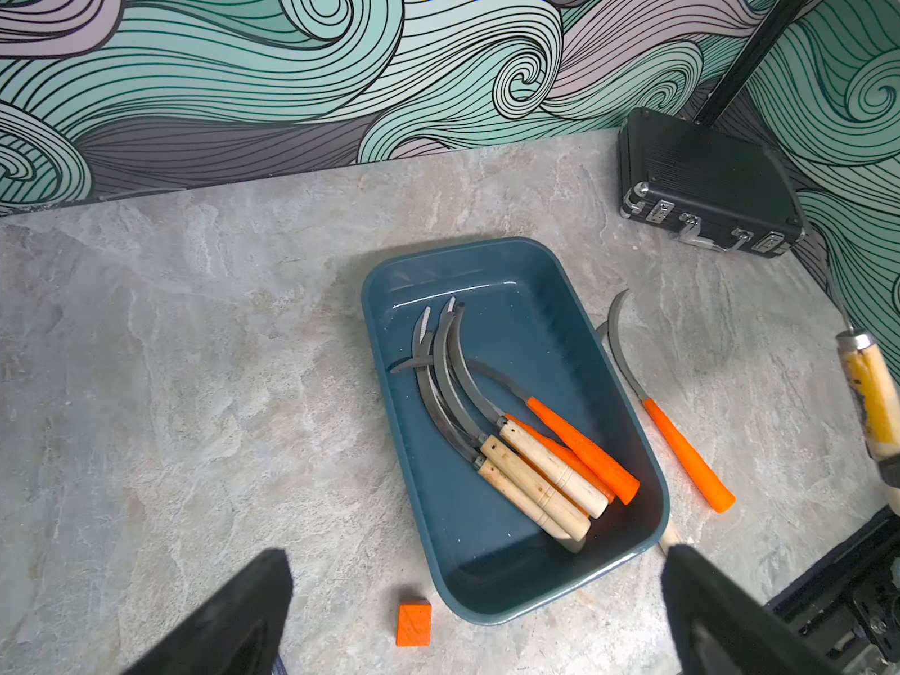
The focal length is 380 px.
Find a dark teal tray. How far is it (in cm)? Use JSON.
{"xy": [499, 568], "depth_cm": 38.4}
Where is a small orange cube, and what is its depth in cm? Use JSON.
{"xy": [413, 624], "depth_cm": 33.1}
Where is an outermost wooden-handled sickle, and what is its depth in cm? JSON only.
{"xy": [544, 460], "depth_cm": 41.2}
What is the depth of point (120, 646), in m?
0.31
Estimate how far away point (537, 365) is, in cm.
48.2
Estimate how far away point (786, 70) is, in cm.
66.7
